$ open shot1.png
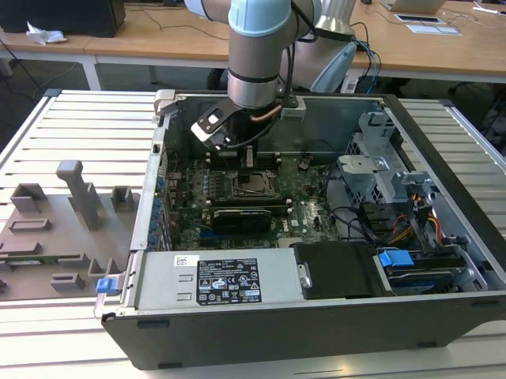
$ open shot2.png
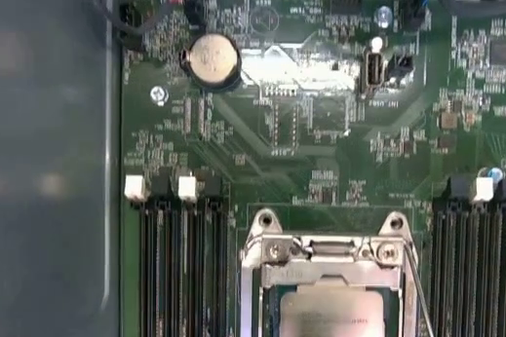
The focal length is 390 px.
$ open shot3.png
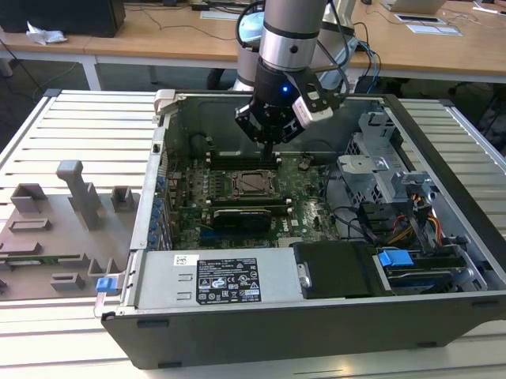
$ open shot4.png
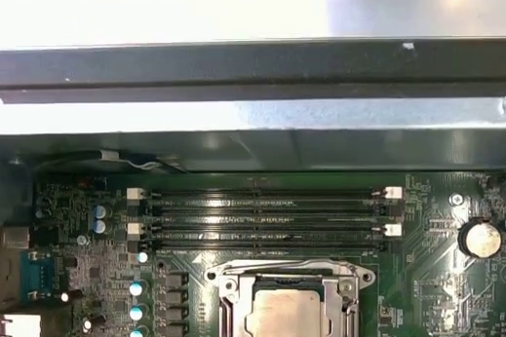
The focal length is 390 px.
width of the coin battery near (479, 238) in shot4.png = 1.0 inches
